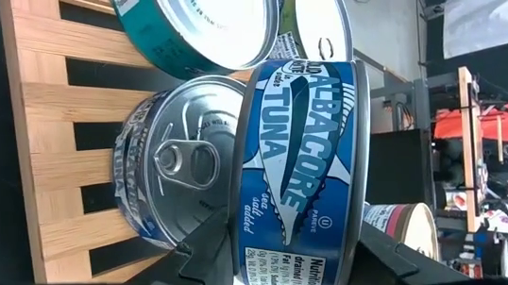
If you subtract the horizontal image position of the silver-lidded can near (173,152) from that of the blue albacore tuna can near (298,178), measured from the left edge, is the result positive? yes
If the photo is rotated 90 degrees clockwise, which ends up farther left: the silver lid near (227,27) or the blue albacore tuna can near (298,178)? the blue albacore tuna can
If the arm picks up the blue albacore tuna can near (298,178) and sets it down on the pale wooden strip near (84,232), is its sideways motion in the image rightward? no
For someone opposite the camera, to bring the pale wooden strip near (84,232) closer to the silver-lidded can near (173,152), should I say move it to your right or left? left
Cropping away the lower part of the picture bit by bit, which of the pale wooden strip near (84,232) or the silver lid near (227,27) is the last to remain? the silver lid
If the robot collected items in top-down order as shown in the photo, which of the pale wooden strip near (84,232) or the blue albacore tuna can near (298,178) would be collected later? the pale wooden strip
